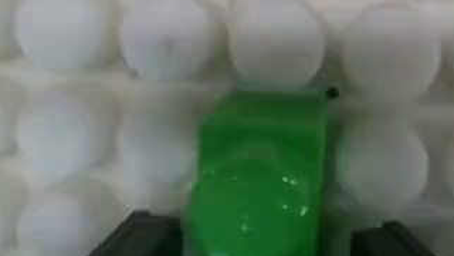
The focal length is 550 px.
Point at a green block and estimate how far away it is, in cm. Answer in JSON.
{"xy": [256, 198], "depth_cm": 11.8}
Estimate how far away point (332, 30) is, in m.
0.157
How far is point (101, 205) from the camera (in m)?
0.168
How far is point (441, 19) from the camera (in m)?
0.153
